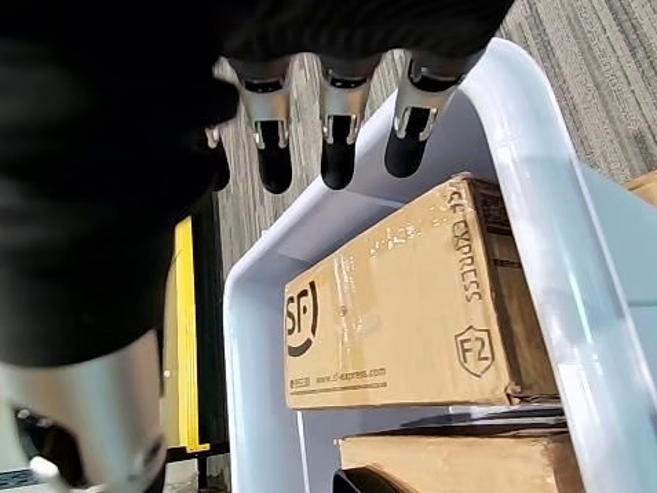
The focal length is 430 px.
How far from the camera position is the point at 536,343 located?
219 millimetres

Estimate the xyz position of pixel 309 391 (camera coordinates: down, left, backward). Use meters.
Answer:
(0.134, 0.018, -0.397)

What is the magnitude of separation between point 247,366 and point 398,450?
8.96 inches

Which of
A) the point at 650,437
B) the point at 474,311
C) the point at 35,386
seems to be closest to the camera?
the point at 35,386

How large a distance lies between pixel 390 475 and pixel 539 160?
26.5 centimetres

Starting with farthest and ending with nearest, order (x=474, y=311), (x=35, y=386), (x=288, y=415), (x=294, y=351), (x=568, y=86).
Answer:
(x=568, y=86) → (x=288, y=415) → (x=294, y=351) → (x=474, y=311) → (x=35, y=386)

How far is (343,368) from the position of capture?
345 millimetres

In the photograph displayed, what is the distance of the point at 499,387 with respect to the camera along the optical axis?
0.685 ft

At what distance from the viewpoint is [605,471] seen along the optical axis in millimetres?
133

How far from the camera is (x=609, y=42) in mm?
545

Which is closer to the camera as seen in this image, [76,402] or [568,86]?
[76,402]

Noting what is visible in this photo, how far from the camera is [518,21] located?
667mm

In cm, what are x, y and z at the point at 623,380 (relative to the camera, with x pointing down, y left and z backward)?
(4.3, -9.4, -13.8)

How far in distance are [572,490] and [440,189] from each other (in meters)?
0.166

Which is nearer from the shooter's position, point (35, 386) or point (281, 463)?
point (35, 386)

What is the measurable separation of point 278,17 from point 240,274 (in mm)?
456

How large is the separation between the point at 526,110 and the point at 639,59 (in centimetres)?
47.5

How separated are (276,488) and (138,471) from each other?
0.445 m

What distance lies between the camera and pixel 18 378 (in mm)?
63

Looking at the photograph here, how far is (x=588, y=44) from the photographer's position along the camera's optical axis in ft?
1.866

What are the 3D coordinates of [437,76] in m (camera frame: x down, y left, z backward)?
(-0.043, -0.028, -0.113)

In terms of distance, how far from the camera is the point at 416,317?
267mm

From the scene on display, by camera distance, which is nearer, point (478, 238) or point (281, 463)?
point (478, 238)
